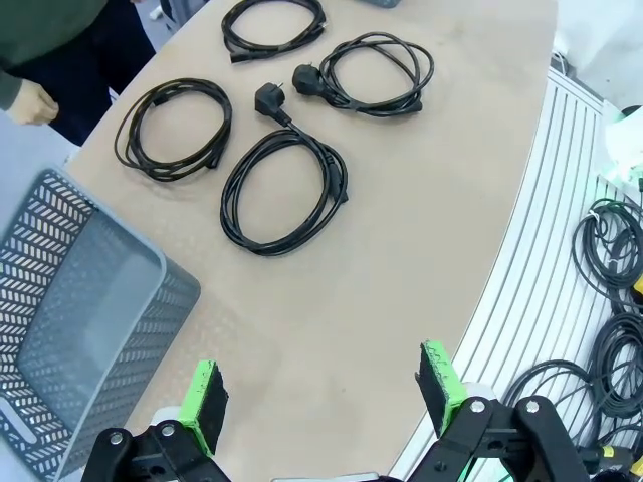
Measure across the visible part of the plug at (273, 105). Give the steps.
Actual size ≈ 3.8 cm
Edge pixels: (255, 110), (284, 103)
Size in pixels = sqrt((284 - 255)^2 + (110 - 103)^2) = 30 px
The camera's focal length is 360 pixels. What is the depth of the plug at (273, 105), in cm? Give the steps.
Depth = focal length * actual size / size in pixels = 360 * 3.8 / 30 = 45.6 cm
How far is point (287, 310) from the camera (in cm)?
40.9
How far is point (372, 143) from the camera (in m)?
0.459
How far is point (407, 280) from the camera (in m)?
0.417
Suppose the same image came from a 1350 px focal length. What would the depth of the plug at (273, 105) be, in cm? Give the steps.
Depth = focal length * actual size / size in pixels = 1350 * 3.8 / 30 = 171.0 cm
